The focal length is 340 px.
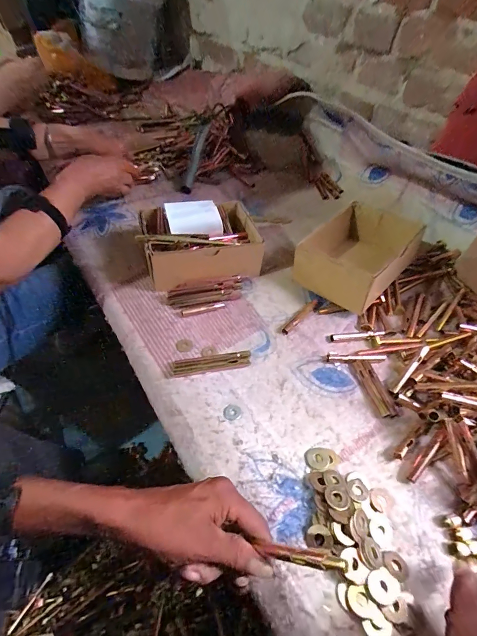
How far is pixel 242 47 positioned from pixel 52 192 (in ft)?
2.915

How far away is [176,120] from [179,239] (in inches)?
23.69

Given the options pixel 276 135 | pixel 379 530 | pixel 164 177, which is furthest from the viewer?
pixel 276 135

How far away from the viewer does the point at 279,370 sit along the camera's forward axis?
467mm

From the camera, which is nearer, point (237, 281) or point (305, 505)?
point (305, 505)

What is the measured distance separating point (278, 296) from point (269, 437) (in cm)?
22.9

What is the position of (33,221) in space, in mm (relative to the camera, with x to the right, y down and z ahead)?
(-298, -140, 495)

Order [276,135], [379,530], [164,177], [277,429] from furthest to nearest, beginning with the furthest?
[276,135], [164,177], [277,429], [379,530]

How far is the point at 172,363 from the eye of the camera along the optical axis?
1.510 feet

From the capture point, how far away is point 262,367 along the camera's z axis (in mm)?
467

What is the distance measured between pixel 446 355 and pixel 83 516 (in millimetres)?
471

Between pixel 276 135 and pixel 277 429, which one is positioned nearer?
pixel 277 429

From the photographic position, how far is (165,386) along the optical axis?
438 millimetres

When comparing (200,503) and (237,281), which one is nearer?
(200,503)

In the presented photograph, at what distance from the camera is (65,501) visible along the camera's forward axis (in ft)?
0.878

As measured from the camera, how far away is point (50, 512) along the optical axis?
10.44 inches

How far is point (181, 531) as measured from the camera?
0.884 feet

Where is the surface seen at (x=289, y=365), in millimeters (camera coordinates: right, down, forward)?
(71, 66, 473)

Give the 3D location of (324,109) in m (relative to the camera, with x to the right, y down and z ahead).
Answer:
(0.195, -0.475, 0.775)

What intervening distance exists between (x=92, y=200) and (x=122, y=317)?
261 millimetres

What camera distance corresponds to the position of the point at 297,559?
269 millimetres

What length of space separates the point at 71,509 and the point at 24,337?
1.437ft

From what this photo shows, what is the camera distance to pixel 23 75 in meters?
0.895
